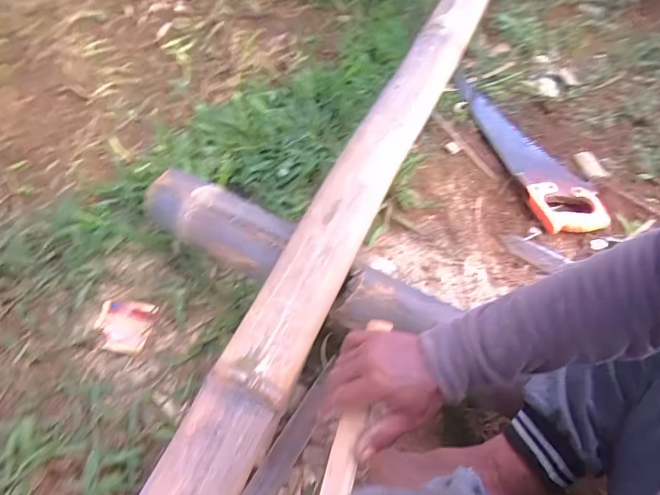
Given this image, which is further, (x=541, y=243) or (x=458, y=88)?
(x=458, y=88)

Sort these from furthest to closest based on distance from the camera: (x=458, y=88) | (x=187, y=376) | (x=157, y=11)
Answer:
(x=157, y=11)
(x=458, y=88)
(x=187, y=376)

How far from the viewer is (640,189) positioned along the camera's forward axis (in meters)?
0.87

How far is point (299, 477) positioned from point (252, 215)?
361mm

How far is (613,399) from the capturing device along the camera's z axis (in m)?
0.47

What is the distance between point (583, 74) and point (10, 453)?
4.356 ft

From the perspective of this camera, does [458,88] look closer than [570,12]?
Yes

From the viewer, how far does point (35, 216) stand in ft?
2.50

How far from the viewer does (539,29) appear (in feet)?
3.81

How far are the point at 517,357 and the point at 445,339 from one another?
0.07 metres

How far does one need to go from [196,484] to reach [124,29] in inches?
47.49

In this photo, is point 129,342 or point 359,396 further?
point 129,342

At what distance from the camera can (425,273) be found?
0.77 meters

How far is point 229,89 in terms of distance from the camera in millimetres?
971

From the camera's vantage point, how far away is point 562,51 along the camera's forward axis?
1.11 m

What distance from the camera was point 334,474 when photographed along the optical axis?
41.6cm

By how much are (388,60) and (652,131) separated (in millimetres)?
609

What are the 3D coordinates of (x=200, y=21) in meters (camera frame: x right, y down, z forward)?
(-0.340, -0.593, 1.141)

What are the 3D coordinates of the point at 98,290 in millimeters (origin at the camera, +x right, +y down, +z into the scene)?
(-378, 70, 711)

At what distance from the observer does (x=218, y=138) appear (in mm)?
889

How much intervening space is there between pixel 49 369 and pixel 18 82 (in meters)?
0.82

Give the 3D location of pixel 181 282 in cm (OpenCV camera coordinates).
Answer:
(-24.7, 5.7, 72.2)

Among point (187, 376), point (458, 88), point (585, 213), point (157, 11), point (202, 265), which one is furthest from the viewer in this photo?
point (157, 11)
